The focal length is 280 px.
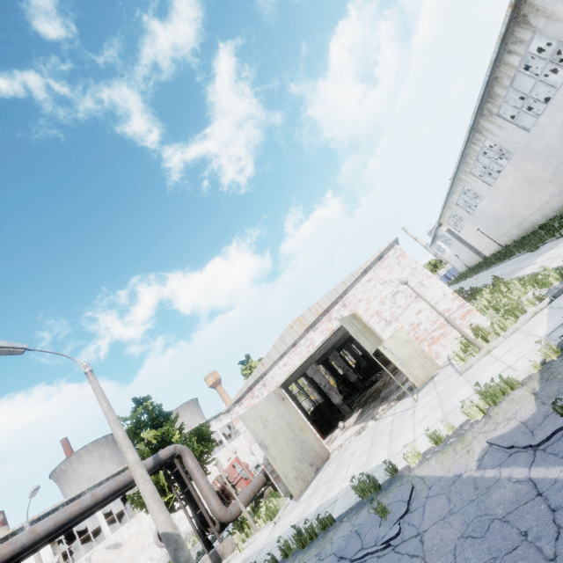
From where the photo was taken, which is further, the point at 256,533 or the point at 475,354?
the point at 256,533

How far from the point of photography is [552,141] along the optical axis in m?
15.1

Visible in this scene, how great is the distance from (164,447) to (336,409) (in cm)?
1234

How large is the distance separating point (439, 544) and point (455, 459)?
5.90 ft

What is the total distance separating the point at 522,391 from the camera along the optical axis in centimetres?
534

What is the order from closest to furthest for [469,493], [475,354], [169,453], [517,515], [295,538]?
[517,515] → [469,493] → [295,538] → [475,354] → [169,453]

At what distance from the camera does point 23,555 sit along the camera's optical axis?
902cm

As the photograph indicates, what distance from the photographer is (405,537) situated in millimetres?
4594

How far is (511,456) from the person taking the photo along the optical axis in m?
4.25

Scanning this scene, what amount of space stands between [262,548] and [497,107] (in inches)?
940

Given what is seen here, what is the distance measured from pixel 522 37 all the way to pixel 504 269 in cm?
1358

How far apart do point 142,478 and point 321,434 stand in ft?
40.3

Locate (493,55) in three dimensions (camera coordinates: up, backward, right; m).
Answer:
(10.49, -13.09, 9.88)

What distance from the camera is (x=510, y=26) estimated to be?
12.0 m

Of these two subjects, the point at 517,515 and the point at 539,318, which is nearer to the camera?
the point at 517,515

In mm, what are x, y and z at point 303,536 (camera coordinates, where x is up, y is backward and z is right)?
(-6591, -7285, 581)

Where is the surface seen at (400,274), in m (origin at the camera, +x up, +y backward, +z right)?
(0.33, -12.58, 5.33)

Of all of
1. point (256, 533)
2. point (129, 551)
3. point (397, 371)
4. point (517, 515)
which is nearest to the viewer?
point (517, 515)

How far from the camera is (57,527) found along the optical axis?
9273mm

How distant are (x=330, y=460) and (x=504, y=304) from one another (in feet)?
31.6

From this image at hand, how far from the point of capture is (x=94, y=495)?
34.4 ft

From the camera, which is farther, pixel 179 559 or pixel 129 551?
pixel 129 551

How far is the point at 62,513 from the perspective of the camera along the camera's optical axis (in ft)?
31.4
